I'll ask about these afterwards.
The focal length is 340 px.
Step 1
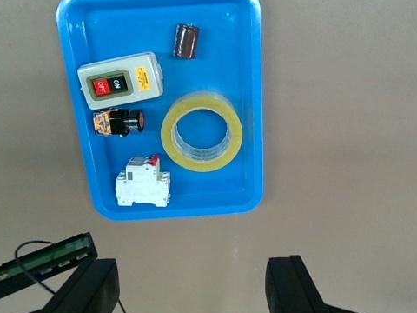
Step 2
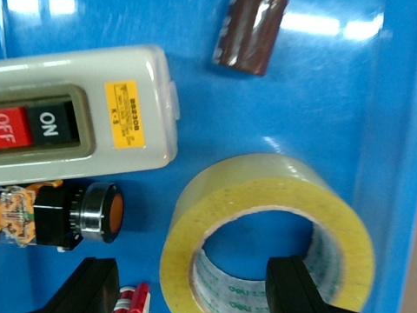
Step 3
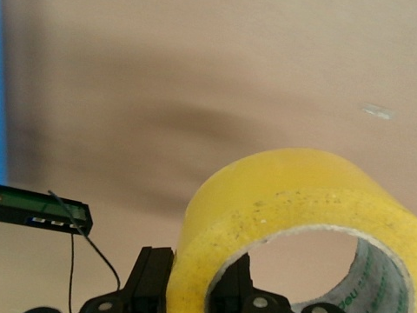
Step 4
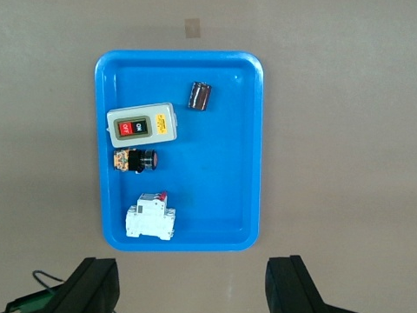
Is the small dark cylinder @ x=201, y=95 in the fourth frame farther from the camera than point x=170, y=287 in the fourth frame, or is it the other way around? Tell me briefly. It would be point x=170, y=287 in the fourth frame.
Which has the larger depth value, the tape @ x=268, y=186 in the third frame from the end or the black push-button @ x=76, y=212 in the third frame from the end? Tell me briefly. The black push-button is further away.
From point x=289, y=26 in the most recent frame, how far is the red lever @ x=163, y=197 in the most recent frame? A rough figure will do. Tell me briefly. They're about 35 cm apart.
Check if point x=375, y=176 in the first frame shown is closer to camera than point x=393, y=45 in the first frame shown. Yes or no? No
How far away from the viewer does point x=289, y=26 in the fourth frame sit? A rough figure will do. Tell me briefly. Looks like 53 cm.
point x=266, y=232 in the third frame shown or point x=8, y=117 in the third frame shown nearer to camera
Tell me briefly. It's point x=266, y=232 in the third frame shown.
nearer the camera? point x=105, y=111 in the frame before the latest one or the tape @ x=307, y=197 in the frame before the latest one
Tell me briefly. The tape @ x=307, y=197 in the frame before the latest one is nearer.
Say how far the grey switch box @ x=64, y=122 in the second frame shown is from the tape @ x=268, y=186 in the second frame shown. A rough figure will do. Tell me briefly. About 10 cm apart.
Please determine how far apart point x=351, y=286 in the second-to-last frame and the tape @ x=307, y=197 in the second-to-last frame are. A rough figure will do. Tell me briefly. I get 8 cm.
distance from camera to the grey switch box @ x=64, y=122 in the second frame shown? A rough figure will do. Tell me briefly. Close to 15 cm.
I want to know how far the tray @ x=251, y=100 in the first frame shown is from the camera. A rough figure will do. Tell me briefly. I'd say 47 cm.
